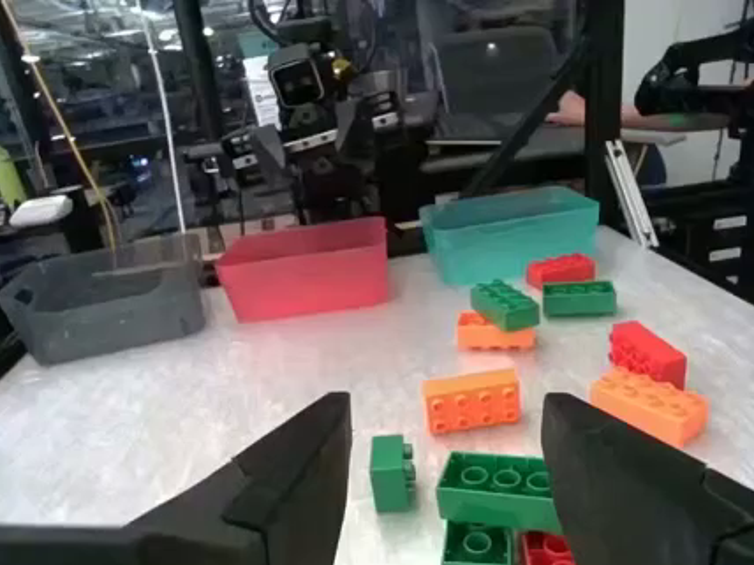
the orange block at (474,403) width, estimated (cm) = 3.7
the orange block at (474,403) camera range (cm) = 38.4
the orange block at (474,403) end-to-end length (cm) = 6.5
